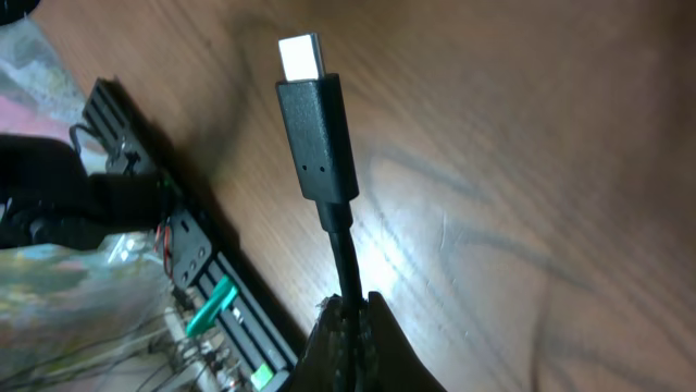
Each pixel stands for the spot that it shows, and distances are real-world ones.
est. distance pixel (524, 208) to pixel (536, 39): 4 inches
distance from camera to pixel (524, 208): 9 inches
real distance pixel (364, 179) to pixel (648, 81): 8 inches
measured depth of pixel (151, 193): 14 inches
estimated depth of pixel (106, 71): 19 inches
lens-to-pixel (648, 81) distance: 8 inches
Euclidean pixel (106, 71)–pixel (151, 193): 9 inches
